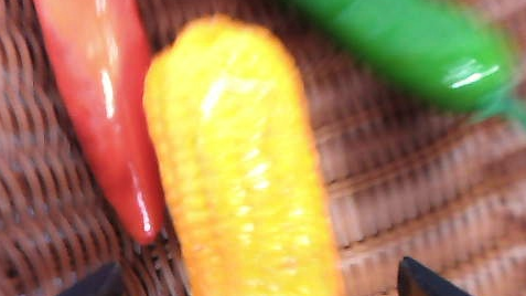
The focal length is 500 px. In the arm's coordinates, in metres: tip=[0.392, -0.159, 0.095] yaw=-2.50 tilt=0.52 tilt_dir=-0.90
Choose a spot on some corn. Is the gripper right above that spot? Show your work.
Corn: pixel (248, 230)
Where the gripper would land: (266, 269)
Error right in the image: about -0.004 m
Error up in the image: about 0.011 m
Image right, in the arm's axes = (cos(yaw), sin(yaw)) = (cos(-2.50), sin(-2.50)) = (-0.801, -0.598)
Image up, in the arm's axes = (-sin(yaw), cos(yaw)) = (0.598, -0.801)
Move = error right * image right + error up * image up = -0.004 * (-0.801, -0.598) + 0.011 * (0.598, -0.801) = (0.010, -0.006) m
Goal = tip + move = (0.392, -0.159) + (0.010, -0.006) = (0.402, -0.165) m
Length of the move = sqrt(0.010^2 + (-0.006)^2) = 0.012 m
Lined up (within 0.02 m)? 0.012 < 0.02, so yes
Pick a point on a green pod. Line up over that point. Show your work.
Green pod: pixel (376, 9)
Where the gripper would land: (266, 269)
Error right in the image: about 0.037 m
Error up in the image: about 0.083 m
Image right, in the arm's axes = (cos(yaw), sin(yaw)) = (cos(-2.50), sin(-2.50)) = (-0.801, -0.598)
Image up, in the arm's axes = (-sin(yaw), cos(yaw)) = (0.598, -0.801)
Move = error right * image right + error up * image up = 0.037 * (-0.801, -0.598) + 0.083 * (0.598, -0.801) = (0.020, -0.089) m
Goal = tip + move = (0.392, -0.159) + (0.020, -0.089) = (0.412, -0.248) m
Length of the move = sqrt(0.020^2 + (-0.089)^2) = 0.091 m
Lined up before the move (within 0.02 m)? 0.091 >= 0.02, so no
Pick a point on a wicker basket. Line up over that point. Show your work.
Wicker basket: pixel (430, 218)
Where the gripper would land: (266, 269)
Error right in the image: about 0.061 m
Error up in the image: about 0.016 m
Image right, in the arm's axes = (cos(yaw), sin(yaw)) = (cos(-2.50), sin(-2.50)) = (-0.801, -0.598)
Image up, in the arm's axes = (-sin(yaw), cos(yaw)) = (0.598, -0.801)
Move = error right * image right + error up * image up = 0.061 * (-0.801, -0.598) + 0.016 * (0.598, -0.801) = (-0.039, -0.049) m
Goal = tip + move = (0.392, -0.159) + (-0.039, -0.049) = (0.353, -0.208) m
Length of the move = sqrt((-0.039)^2 + (-0.049)^2) = 0.063 m
Lined up before the move (within 0.02 m)? 0.063 >= 0.02, so no
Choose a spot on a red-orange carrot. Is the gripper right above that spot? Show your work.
Red-orange carrot: pixel (87, 31)
Where the gripper would land: (266, 269)
Error right in the image: about -0.055 m
Error up in the image: about 0.073 m
Image right, in the arm's axes = (cos(yaw), sin(yaw)) = (cos(-2.50), sin(-2.50)) = (-0.801, -0.598)
Image up, in the arm's axes = (-sin(yaw), cos(yaw)) = (0.598, -0.801)
Move = error right * image right + error up * image up = -0.055 * (-0.801, -0.598) + 0.073 * (0.598, -0.801) = (0.088, -0.026) m
Goal = tip + move = (0.392, -0.159) + (0.088, -0.026) = (0.480, -0.185) m
Length of the move = sqrt(0.088^2 + (-0.026)^2) = 0.092 m
Lined up (within 0.02 m)? 0.092 >= 0.02, so no
